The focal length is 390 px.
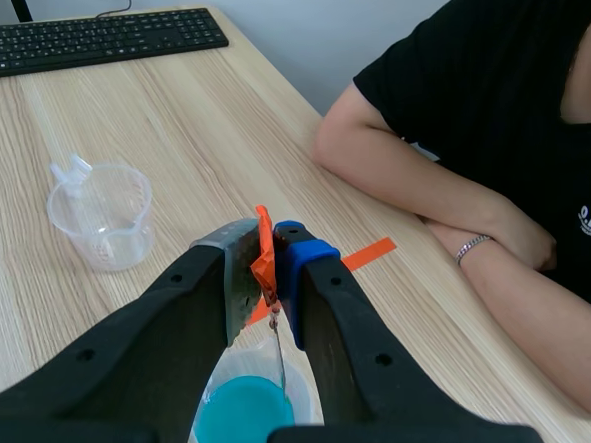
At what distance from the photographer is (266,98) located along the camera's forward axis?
0.663 metres

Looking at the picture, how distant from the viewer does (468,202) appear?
0.491 meters

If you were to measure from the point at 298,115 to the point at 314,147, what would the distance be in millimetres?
105

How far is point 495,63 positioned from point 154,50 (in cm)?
54.0

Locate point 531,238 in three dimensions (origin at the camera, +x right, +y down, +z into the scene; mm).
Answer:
(306, 22, 496)

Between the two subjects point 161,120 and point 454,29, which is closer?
point 454,29

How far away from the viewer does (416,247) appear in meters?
0.515

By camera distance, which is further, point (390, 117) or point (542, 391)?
point (390, 117)

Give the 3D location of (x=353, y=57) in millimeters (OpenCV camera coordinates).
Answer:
(126, -356, 848)

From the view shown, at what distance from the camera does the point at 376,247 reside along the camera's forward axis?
50.7 cm

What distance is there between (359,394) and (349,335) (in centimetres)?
1.3

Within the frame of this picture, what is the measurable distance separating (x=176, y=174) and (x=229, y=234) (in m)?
0.446

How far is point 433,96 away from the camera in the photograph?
1.595 feet

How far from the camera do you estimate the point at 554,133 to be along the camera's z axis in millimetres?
442

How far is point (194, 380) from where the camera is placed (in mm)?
92

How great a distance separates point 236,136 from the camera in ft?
1.948

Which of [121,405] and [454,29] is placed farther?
[454,29]

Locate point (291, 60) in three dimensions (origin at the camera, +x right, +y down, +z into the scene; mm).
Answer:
(-9, -361, 881)

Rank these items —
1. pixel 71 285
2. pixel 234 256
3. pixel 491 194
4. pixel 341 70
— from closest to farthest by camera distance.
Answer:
pixel 234 256 → pixel 71 285 → pixel 491 194 → pixel 341 70

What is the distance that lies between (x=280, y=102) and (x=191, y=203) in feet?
0.849

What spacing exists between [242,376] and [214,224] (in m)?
0.199

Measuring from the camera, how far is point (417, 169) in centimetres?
50.2

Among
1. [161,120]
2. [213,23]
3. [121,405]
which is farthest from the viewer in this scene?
[213,23]
